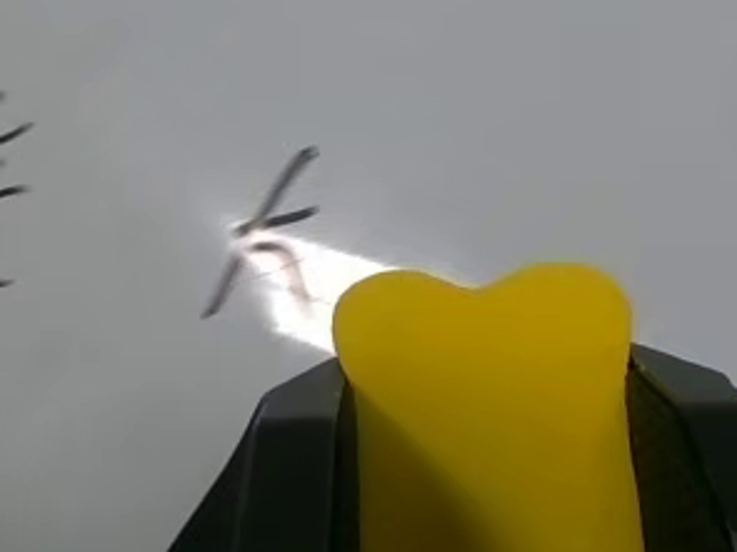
Input: Checking: how far is the surface at (730, 398) from the surface at (158, 418)? No need to be exact.
Output: 92 mm
Input: At what distance from the camera does the surface at (583, 505) appear? No need to be exact.
Output: 88 mm
Input: Depth to the eraser at (493, 530), please. No need to be exact.
Output: 88 mm
Input: Who's closer to the camera, the surface at (221, 495) or the surface at (490, 106)?
Output: the surface at (221, 495)
Input: For the surface at (730, 398) and the surface at (693, 305), whose distance to the camera is larger?
Output: the surface at (693, 305)
Input: What distance separates the surface at (366, 66) from the camera? No need to be exact.
Output: 154 mm
